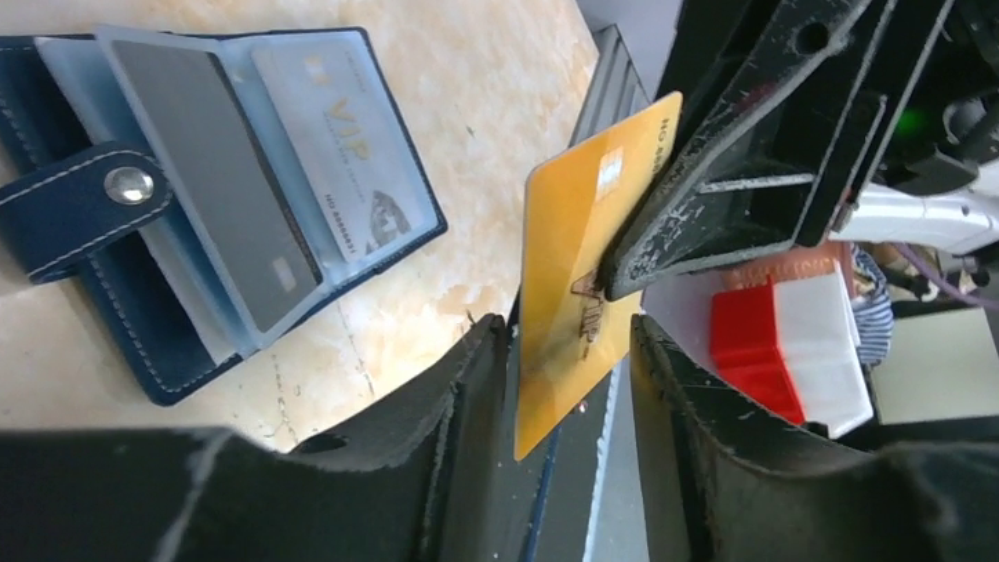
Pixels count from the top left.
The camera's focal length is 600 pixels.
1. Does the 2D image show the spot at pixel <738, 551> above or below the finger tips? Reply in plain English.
In the 2D image, the spot at pixel <738, 551> is below the finger tips.
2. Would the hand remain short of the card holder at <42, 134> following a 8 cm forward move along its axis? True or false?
false
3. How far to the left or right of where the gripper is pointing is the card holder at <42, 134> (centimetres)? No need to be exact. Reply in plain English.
Just about 13 cm to the left.
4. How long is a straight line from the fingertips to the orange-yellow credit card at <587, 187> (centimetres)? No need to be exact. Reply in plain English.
4 cm away.
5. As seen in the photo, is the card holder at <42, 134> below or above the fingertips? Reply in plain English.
In the photo, the card holder at <42, 134> is above the fingertips.
